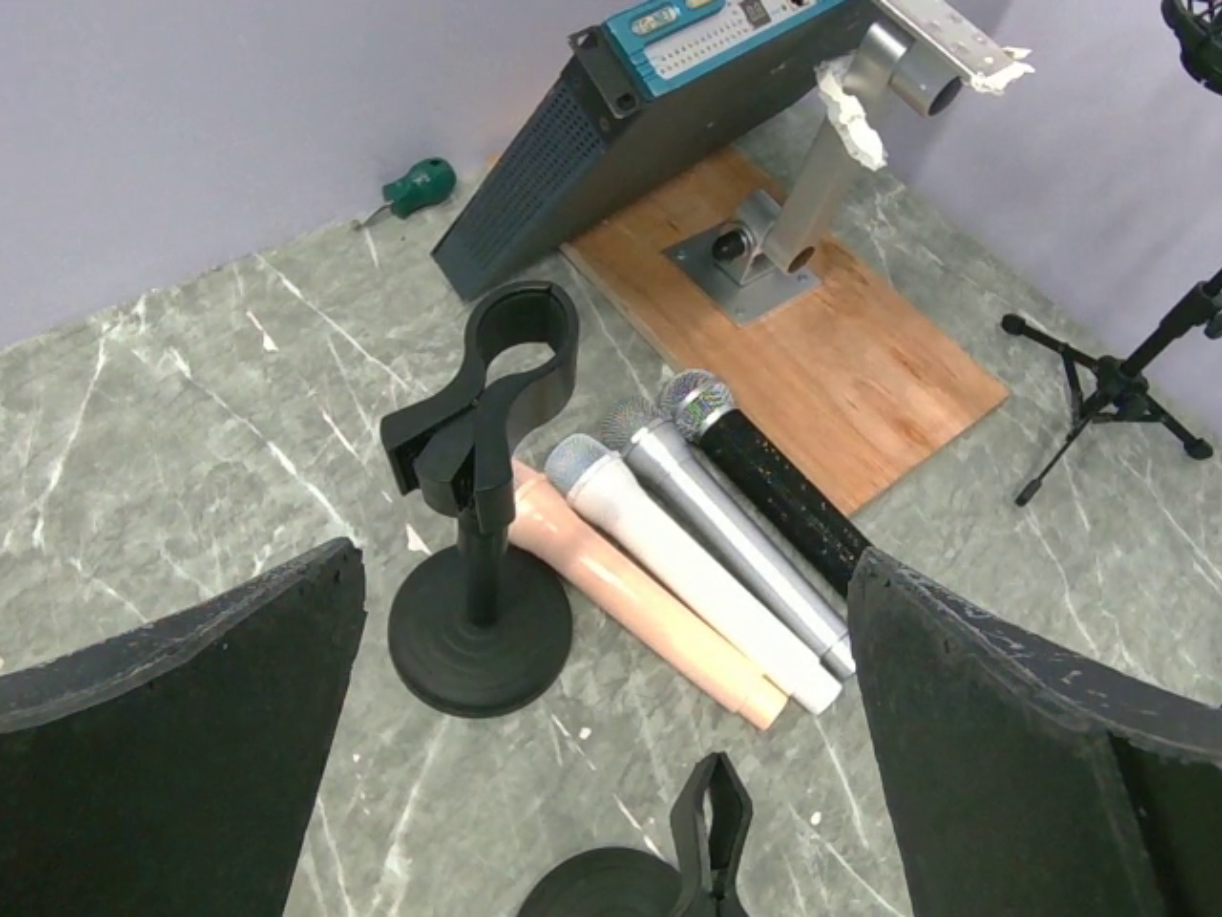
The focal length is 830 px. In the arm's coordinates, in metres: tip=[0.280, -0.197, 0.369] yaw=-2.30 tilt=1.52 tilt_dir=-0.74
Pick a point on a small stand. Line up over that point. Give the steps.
Small stand: pixel (482, 619)
Going straight down, the gripper lands at: (520, 888)
Offset right in the picture ≈ -0.036 m
Offset up in the picture ≈ 0.135 m
Picture right, in the arm's axes = (cos(yaw), sin(yaw)) = (cos(-2.30), sin(-2.30)) = (-0.666, -0.746)
Picture up, in the arm's axes = (-sin(yaw), cos(yaw)) = (0.746, -0.666)
Move = offset right * picture right + offset up * picture up = -0.036 * (-0.666, -0.746) + 0.135 * (0.746, -0.666) = (0.125, -0.063) m
Goal = tip + move = (0.280, -0.197) + (0.125, -0.063) = (0.405, -0.260) m
Distance to move = sqrt(0.125^2 + (-0.063)^2) = 0.140 m
Already lined up (within 0.02 m)? 0.140 >= 0.02, so no
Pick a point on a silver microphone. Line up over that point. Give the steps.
Silver microphone: pixel (638, 434)
Going straight down, the gripper lands at: (520, 888)
Offset right in the picture ≈ 0.050 m
Offset up in the picture ≈ 0.268 m
Picture right, in the arm's axes = (cos(yaw), sin(yaw)) = (cos(-2.30), sin(-2.30)) = (-0.666, -0.746)
Picture up, in the arm's axes = (-sin(yaw), cos(yaw)) = (0.746, -0.666)
Move = offset right * picture right + offset up * picture up = 0.050 * (-0.666, -0.746) + 0.268 * (0.746, -0.666) = (0.167, -0.216) m
Goal = tip + move = (0.280, -0.197) + (0.167, -0.216) = (0.447, -0.413) m
Distance to move = sqrt(0.167^2 + (-0.216)^2) = 0.273 m
Already lined up (within 0.02 m)? 0.273 >= 0.02, so no
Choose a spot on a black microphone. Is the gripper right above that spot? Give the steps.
Black microphone: pixel (694, 400)
Going straight down, the gripper lands at: (520, 888)
Offset right in the picture ≈ 0.089 m
Offset up in the picture ≈ 0.302 m
Picture right, in the arm's axes = (cos(yaw), sin(yaw)) = (cos(-2.30), sin(-2.30)) = (-0.666, -0.746)
Picture up, in the arm's axes = (-sin(yaw), cos(yaw)) = (0.746, -0.666)
Move = offset right * picture right + offset up * picture up = 0.089 * (-0.666, -0.746) + 0.302 * (0.746, -0.666) = (0.166, -0.268) m
Goal = tip + move = (0.280, -0.197) + (0.166, -0.268) = (0.446, -0.465) m
Distance to move = sqrt(0.166^2 + (-0.268)^2) = 0.315 m
Lined up (within 0.02 m)? 0.315 >= 0.02, so no
